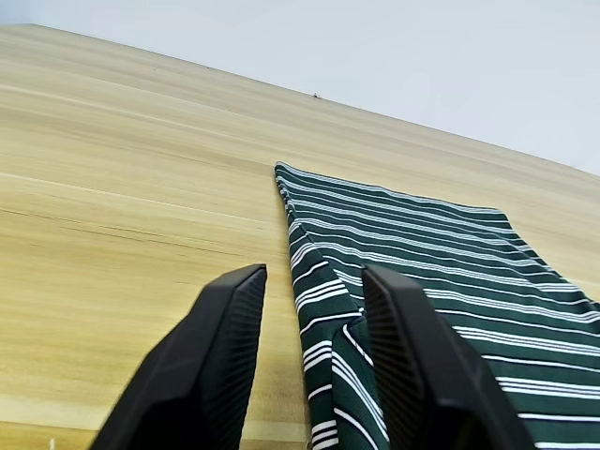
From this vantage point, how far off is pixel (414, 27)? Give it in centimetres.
63.6 centimetres.
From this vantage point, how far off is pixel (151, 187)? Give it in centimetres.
23.9 centimetres.
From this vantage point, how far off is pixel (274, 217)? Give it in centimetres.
25.5 centimetres.
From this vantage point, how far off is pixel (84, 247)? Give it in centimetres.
17.4 centimetres.
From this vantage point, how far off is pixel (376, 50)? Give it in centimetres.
66.3 centimetres.
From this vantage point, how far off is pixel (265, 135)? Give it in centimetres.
41.4 centimetres.
